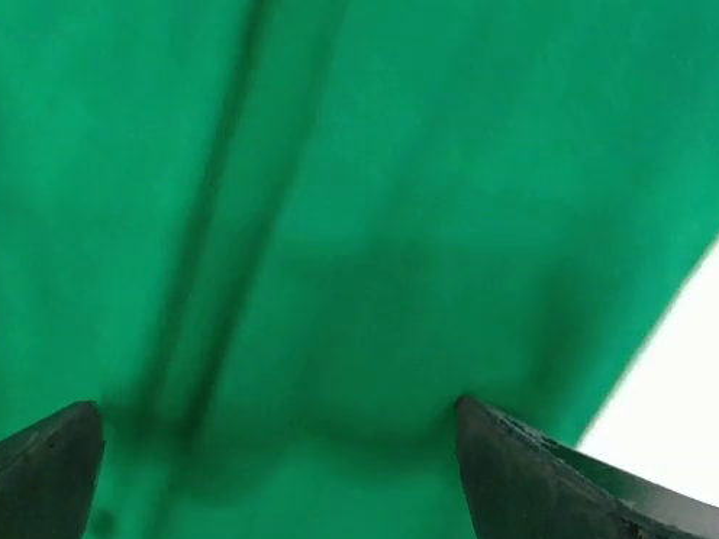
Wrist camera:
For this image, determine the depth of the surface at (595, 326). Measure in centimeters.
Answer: ~14.6 cm
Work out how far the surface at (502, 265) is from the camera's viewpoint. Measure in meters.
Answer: ~0.141 m
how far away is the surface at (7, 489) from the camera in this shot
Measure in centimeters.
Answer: ~8.9 cm
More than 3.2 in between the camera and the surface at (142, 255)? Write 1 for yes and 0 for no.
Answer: 1
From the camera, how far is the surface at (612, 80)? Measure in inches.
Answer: ~5.2 in
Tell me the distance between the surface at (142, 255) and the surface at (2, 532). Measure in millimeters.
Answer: ~69 mm
